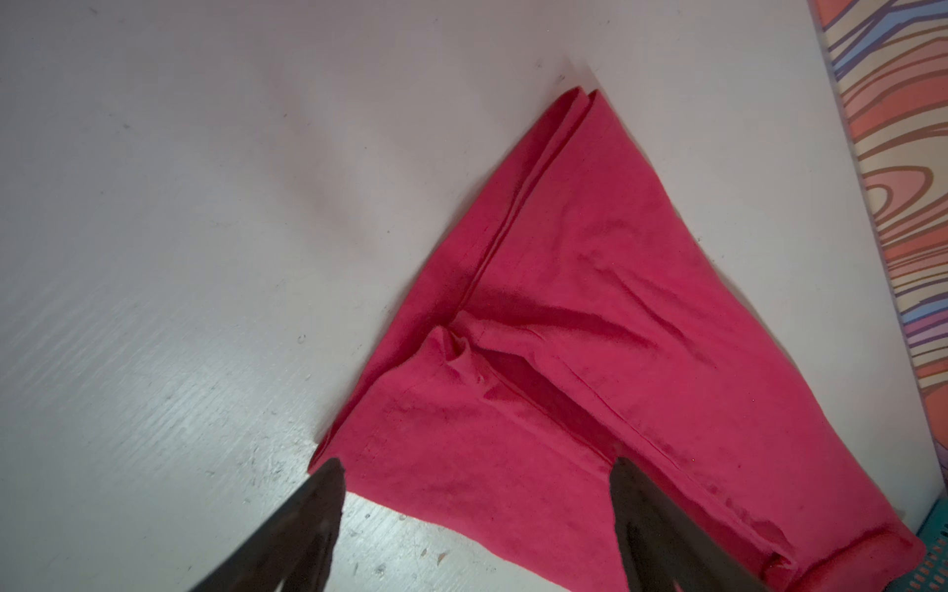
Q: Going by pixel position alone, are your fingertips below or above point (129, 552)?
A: Above
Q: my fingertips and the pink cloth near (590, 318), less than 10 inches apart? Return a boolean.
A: True
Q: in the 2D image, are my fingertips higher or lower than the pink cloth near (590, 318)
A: Lower
